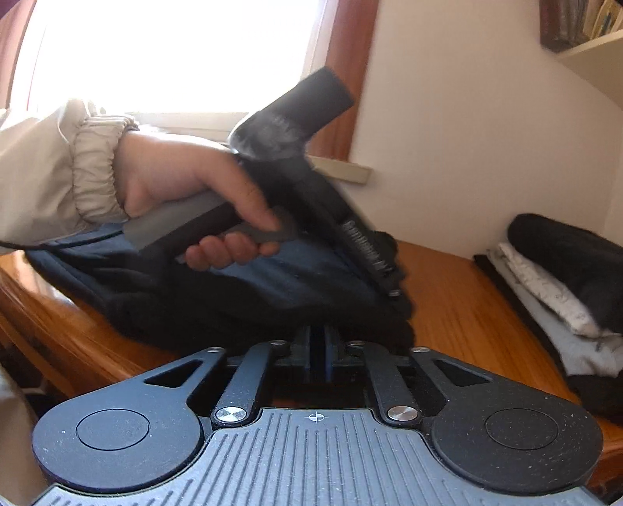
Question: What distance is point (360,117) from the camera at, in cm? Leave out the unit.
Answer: 47.2

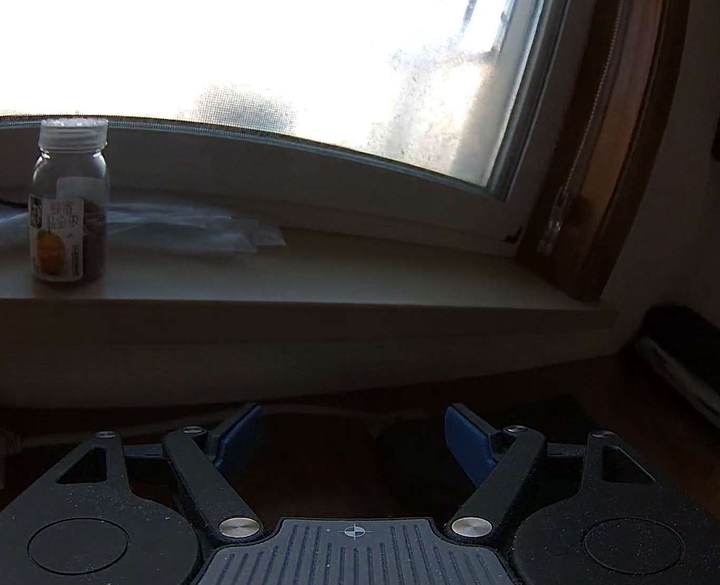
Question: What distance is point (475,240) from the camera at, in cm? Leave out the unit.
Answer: 47.6

